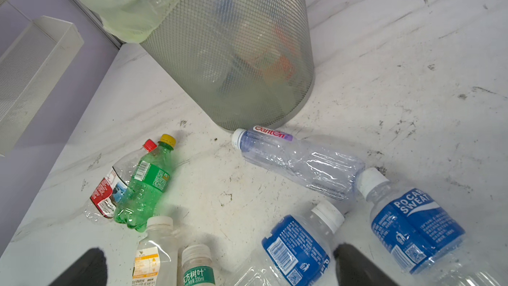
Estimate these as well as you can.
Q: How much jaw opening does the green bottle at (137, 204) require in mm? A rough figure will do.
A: 56 millimeters.
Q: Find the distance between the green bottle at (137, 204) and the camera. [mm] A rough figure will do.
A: 402 millimeters.
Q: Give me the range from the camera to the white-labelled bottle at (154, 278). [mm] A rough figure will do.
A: 327 millimeters.
